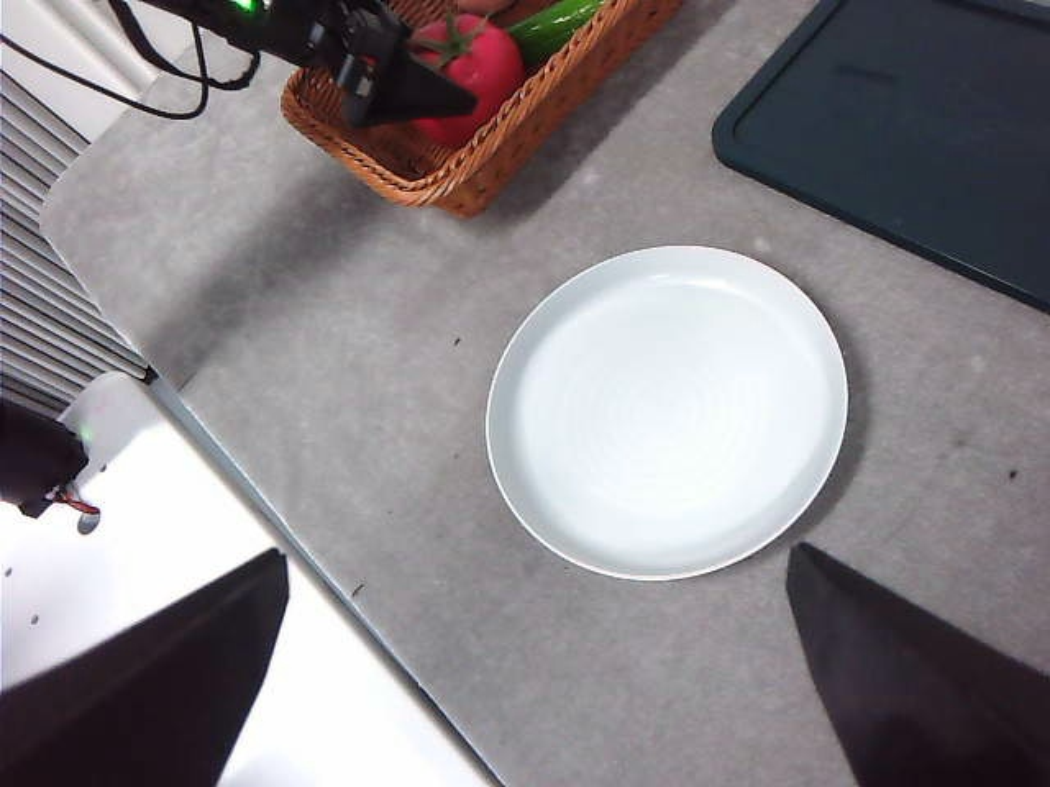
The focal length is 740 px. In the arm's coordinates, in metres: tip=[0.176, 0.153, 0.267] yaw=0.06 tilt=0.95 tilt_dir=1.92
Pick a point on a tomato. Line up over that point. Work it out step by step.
Tomato: at (474, 66)
Where the gripper would land: (746, 722)
Gap right in the picture: about -0.104 m
Gap up in the picture: about 0.368 m
Picture right, in the arm's axes = (cos(yaw), sin(yaw)) = (cos(0.06), sin(0.06)) = (0.998, 0.060)
Picture up, in the arm's axes = (-sin(yaw), cos(yaw)) = (-0.060, 0.998)
Move = gap right * picture right + gap up * picture up = -0.104 * (0.998, 0.060) + 0.368 * (-0.060, 0.998) = (-0.126, 0.361) m
Target = tip + move = (0.176, 0.153) + (-0.126, 0.361) = (0.050, 0.514) m
Length of the move = sqrt((-0.126)^2 + 0.361^2) = 0.382 m
Already lined up (within 0.02 m)? 0.382 >= 0.02, so no
